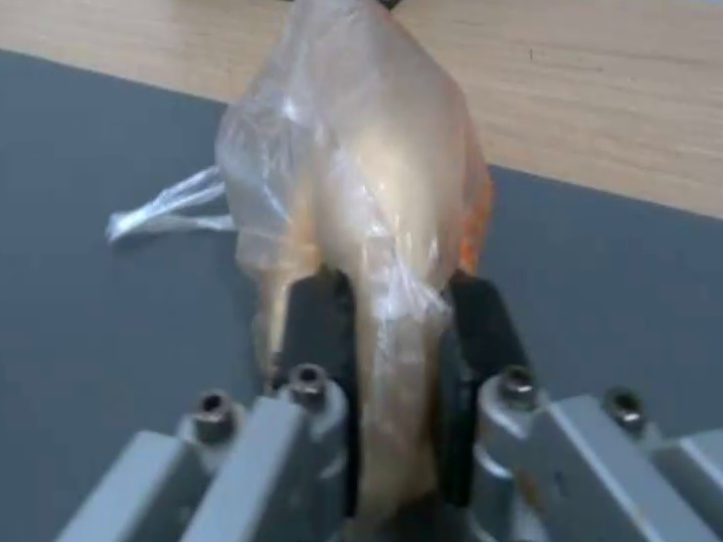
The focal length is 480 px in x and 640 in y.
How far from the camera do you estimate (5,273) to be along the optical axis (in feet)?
0.53

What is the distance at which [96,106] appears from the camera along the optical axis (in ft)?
0.81

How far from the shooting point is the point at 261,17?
0.34 m

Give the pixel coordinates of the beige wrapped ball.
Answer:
(360,178)

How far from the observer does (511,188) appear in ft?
0.62

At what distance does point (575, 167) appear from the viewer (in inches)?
7.90

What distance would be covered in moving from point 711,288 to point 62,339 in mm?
200

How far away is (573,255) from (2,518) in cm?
17.0

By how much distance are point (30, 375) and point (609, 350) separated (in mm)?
165

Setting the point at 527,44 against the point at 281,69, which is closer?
the point at 281,69

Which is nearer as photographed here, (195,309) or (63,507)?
(63,507)

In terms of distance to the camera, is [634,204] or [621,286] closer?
[621,286]

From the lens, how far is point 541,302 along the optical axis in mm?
150

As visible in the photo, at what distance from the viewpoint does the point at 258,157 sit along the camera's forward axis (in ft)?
0.45

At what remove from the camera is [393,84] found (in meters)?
0.13

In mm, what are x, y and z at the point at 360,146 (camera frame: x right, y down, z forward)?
(0, -23, 120)

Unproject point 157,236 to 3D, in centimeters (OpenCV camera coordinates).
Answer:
(-7.5, -1.0, 17.6)
